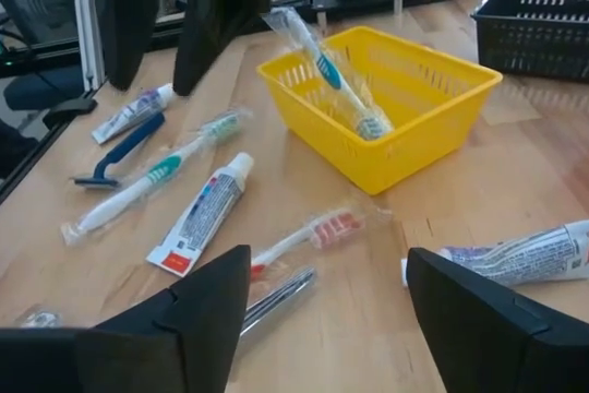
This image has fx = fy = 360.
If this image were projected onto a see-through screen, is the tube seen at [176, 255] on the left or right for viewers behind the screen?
right
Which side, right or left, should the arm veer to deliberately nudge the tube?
left
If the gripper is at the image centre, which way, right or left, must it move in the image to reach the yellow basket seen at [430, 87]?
right
